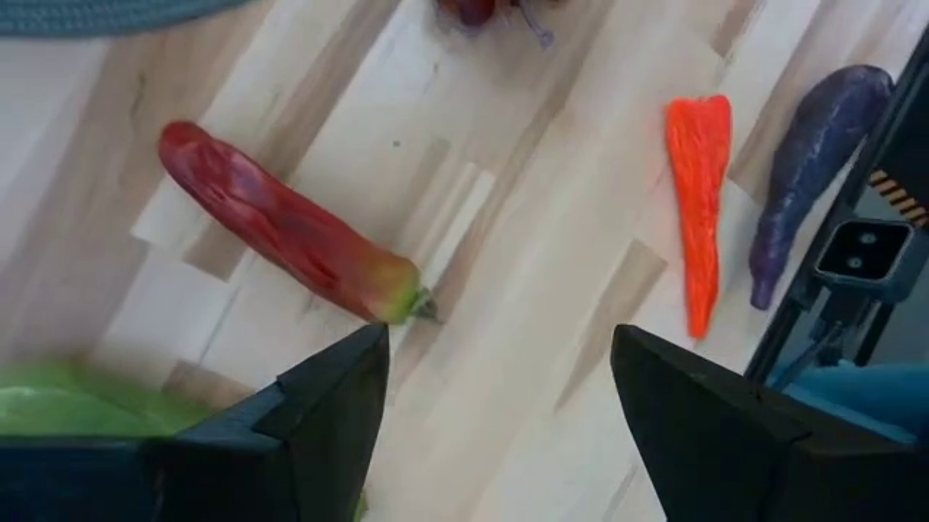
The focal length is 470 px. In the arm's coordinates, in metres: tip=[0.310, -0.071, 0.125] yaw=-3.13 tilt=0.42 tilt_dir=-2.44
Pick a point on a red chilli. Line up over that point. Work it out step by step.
Red chilli: pixel (292, 224)
Where the gripper would land: (412, 287)
Error right in the image ≈ -0.050 m
Error up in the image ≈ 0.030 m
Image right, in the arm's axes = (cos(yaw), sin(yaw)) = (cos(-3.13), sin(-3.13)) = (-1.000, -0.012)
Image up, in the arm's axes = (-sin(yaw), cos(yaw)) = (0.012, -1.000)
Move = error right × image right + error up × image up = -0.050 × (-1.000, -0.012) + 0.030 × (0.012, -1.000) = (0.050, -0.029) m
Goal = tip + move = (0.310, -0.071) + (0.050, -0.029) = (0.360, -0.100) m
Distance to move = √(0.050² + (-0.029)²) = 0.058 m
Lined up before the move (within 0.02 m)? 0.058 ≥ 0.02, so no
